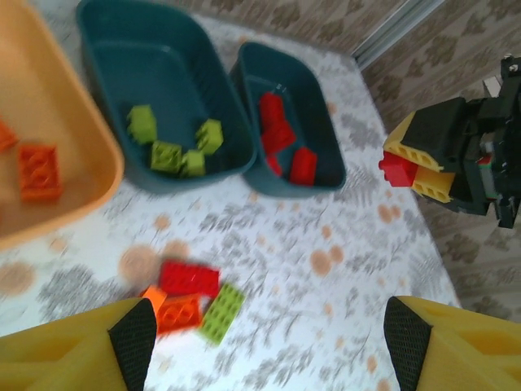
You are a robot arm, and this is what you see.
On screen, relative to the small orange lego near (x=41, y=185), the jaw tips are lower.
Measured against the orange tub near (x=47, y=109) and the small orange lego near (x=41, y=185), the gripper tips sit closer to the small orange lego.
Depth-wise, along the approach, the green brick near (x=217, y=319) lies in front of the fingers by 18.3cm.
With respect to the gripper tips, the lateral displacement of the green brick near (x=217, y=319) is 5.2cm left.
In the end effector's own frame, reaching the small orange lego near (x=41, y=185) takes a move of 20.6cm left, 4.5cm down and 19.3cm forward.
